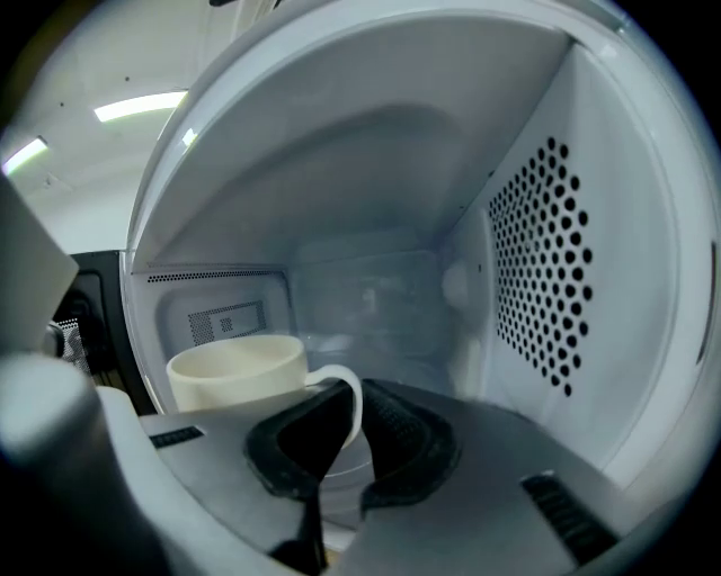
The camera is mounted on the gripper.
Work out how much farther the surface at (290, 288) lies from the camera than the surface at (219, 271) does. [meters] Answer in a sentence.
It's 0.128 metres farther away.
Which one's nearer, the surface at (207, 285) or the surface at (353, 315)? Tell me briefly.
The surface at (207, 285).
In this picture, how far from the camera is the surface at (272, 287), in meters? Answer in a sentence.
That's 0.307 metres.
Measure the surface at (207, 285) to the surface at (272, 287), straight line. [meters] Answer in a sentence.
My estimate is 0.127 metres.
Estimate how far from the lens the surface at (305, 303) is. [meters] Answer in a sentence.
It's 0.329 metres away.
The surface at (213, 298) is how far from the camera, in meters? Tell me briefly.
Roughly 0.198 metres.
